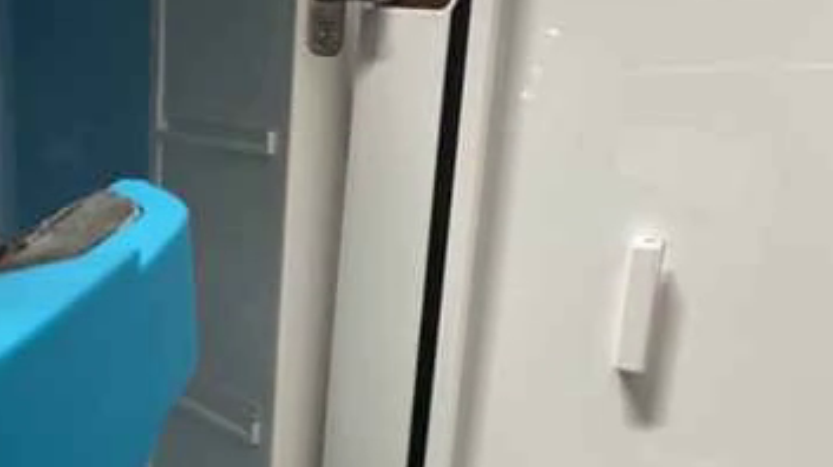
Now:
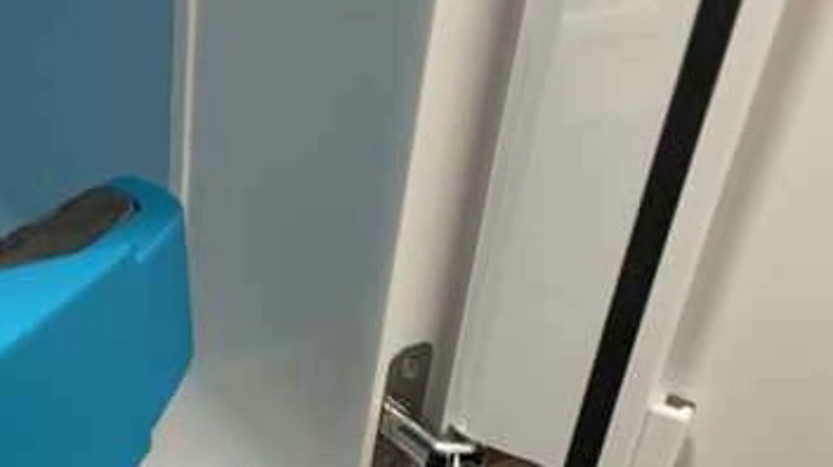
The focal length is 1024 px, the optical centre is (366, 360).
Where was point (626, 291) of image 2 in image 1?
out of view
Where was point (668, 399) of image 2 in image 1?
out of view
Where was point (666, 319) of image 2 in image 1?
out of view
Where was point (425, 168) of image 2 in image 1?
out of view
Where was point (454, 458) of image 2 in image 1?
out of view
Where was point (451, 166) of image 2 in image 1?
out of view
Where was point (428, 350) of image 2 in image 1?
out of view
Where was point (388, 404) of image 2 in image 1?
out of view
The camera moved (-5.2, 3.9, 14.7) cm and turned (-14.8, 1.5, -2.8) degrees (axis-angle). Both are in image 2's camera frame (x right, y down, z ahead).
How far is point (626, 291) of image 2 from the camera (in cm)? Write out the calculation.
Same point in image 1: out of view, so can't triangulate
Estimated depth ≈ 18.7 cm
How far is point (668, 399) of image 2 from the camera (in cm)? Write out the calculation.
Same point in image 1: out of view, so can't triangulate
Estimated depth ≈ 19.6 cm
